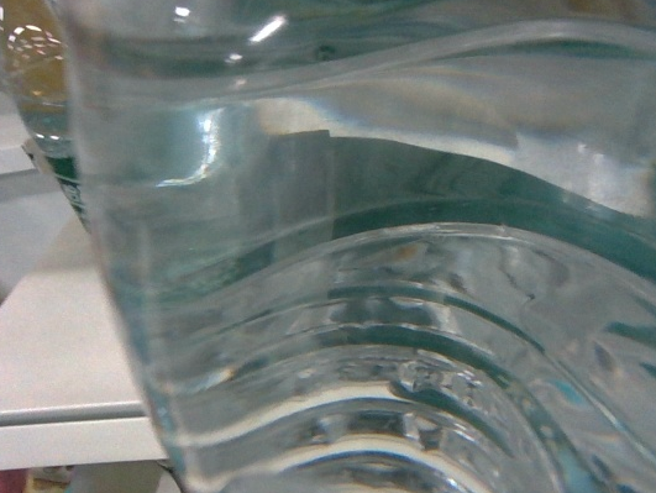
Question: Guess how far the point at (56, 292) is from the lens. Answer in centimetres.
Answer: 38.5 cm

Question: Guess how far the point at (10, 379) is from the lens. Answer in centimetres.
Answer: 31.3 cm

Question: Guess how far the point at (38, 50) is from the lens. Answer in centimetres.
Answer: 25.4 cm

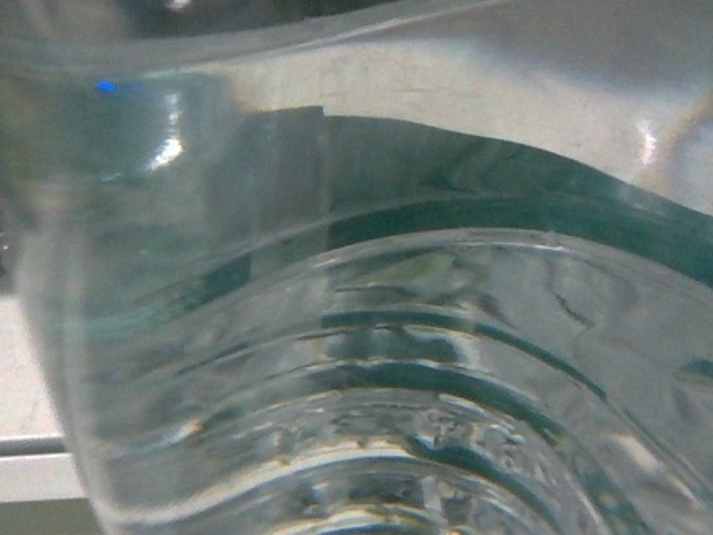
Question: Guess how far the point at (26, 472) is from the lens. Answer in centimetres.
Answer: 31.8 cm

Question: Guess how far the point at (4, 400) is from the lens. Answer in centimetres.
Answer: 34.0 cm

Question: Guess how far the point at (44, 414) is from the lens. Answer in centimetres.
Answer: 32.9 cm

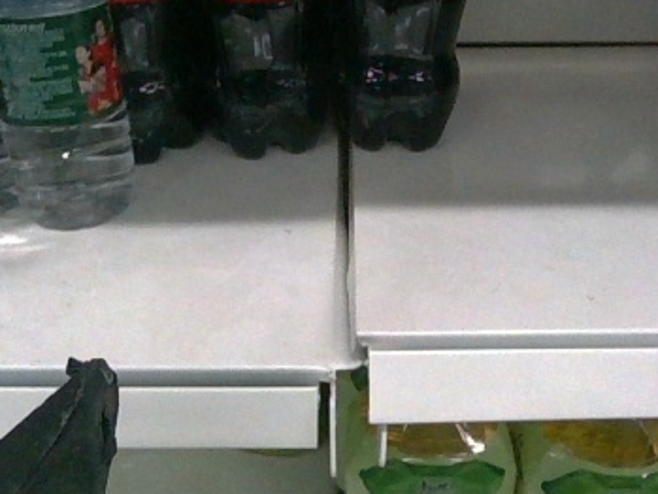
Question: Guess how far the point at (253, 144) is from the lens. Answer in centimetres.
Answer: 46.6 cm

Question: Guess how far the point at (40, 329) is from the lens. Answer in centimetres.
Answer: 34.4 cm

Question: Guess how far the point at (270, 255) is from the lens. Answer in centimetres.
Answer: 39.0 cm

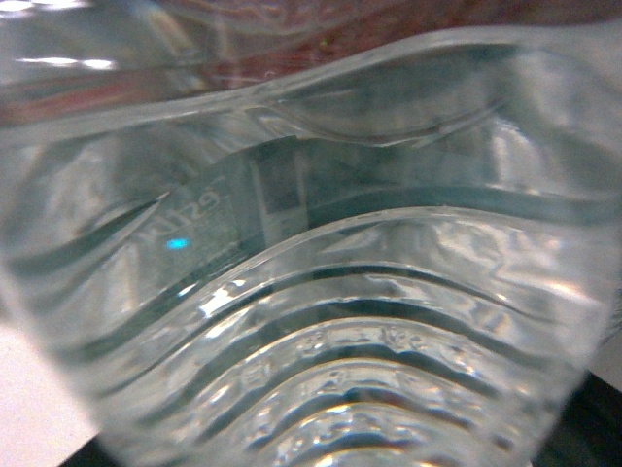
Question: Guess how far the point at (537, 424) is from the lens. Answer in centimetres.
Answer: 7.0 cm

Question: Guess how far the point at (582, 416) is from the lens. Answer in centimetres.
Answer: 6.5 cm

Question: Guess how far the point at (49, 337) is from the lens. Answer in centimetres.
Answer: 20.7 cm

